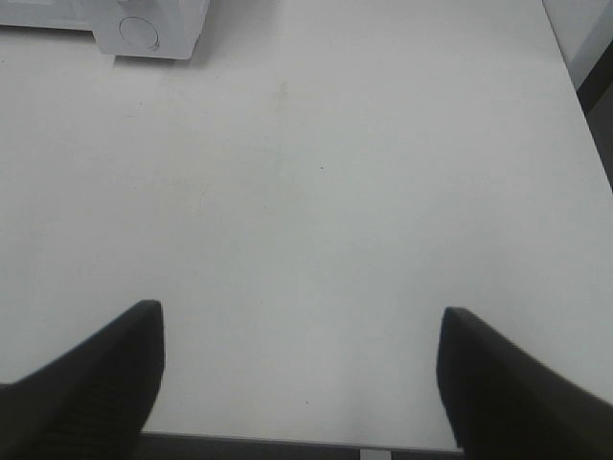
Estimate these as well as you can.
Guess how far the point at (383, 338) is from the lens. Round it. 0.35 metres
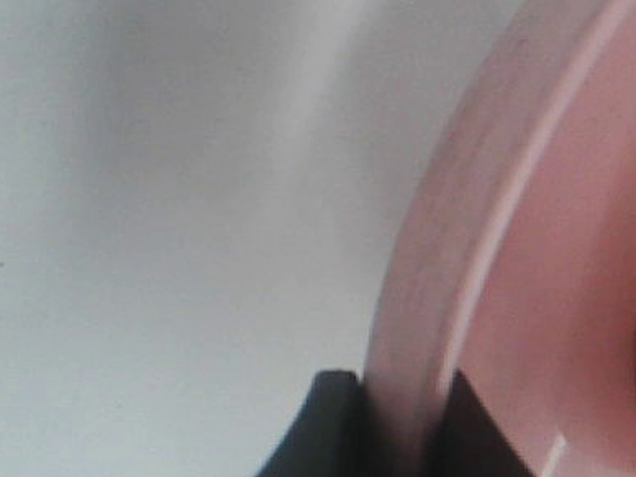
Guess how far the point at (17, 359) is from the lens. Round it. 0.19 metres
